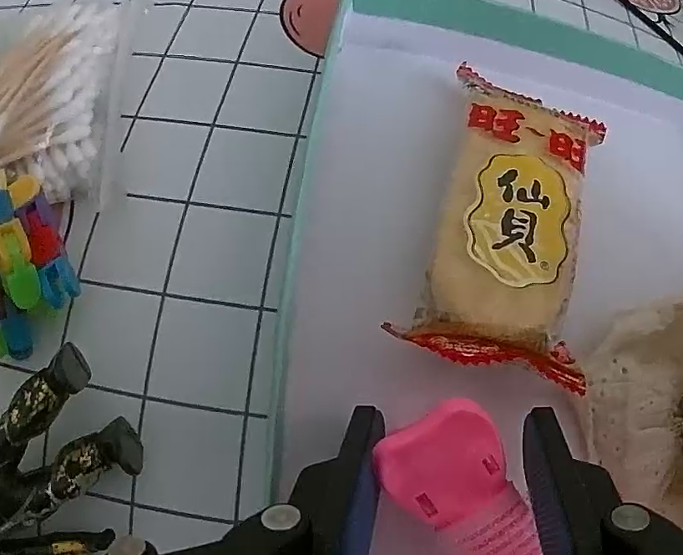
From the camera, how far is point (682, 250)? Roughly is fine. Approx. 0.15 m.
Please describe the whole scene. A gripper with two dark jaws reaches in from the bottom of the view, with a bright pink object between the jaws. Behind it, a wrapped snack lies in a shallow white tray with a teal rim, next to a partly visible beige item. To the left, on a white surface with a black grid, are cotton swabs in a clear bag, colourful plastic pieces and a dark toy figure's legs.
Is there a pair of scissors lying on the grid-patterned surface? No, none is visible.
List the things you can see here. A wrapped snack, a bright pink object, a teal-rimmed tray, a partly visible beige item, cotton swabs in a clear bag, colourful plastic pieces, dark toy legs and a gripper's jaws.
Estimate the distance from the camera to point (455, 38). Roughly is fine. Approx. 0.16 m.
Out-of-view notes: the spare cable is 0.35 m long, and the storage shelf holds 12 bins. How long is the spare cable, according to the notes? 0.35 m
